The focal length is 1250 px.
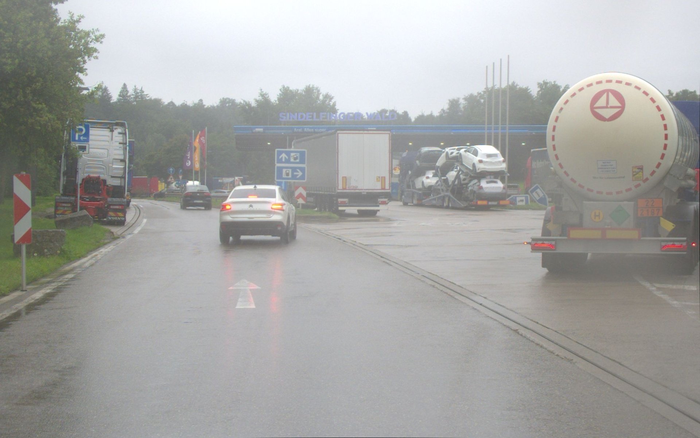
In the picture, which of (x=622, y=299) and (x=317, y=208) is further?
(x=317, y=208)

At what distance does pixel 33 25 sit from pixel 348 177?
2761 centimetres

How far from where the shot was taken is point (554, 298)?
16.7 meters

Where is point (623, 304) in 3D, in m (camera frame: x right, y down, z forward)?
(3.53, 1.14, 16.00)

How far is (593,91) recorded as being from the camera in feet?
64.7

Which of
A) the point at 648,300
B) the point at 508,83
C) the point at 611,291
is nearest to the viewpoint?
the point at 648,300

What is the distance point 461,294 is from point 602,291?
2065mm

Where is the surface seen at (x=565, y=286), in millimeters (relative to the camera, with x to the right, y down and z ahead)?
(3439, 1129, 19739)

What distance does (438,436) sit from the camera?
761cm

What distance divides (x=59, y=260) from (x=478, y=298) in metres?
8.82

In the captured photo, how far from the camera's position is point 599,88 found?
19743 mm

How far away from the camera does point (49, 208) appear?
59.0 ft

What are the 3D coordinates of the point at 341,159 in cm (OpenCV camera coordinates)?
(-26, -252, 5734)

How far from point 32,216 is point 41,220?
0.13 metres

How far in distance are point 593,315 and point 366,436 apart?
7404mm

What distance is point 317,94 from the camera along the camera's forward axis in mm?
59763

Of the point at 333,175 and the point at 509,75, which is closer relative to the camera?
the point at 509,75

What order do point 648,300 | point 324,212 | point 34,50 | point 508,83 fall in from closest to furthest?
point 648,300
point 508,83
point 34,50
point 324,212

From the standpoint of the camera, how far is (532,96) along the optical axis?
2000cm

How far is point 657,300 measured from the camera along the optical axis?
53.7 ft

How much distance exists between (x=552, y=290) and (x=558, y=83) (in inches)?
151

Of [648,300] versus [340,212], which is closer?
[648,300]

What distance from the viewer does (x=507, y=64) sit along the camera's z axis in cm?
1999
